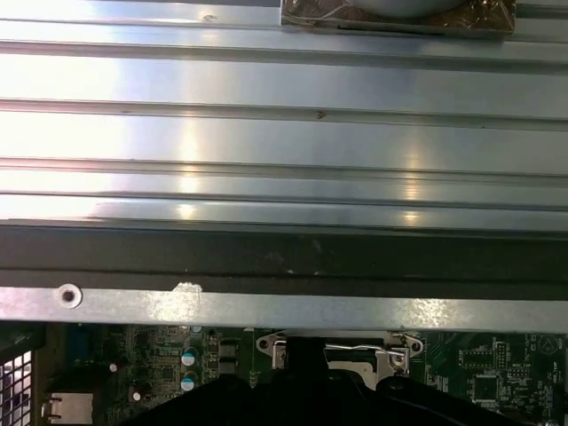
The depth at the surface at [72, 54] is 9.4 inches.
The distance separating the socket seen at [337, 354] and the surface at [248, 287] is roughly 6.5 inches.
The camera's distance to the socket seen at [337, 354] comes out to 8.3 inches.
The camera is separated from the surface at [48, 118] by 9.5 inches.
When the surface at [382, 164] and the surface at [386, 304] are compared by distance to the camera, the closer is the surface at [386, 304].
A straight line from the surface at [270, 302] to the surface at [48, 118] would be 9.8 inches long.
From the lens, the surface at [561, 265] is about 2.7 inches away.
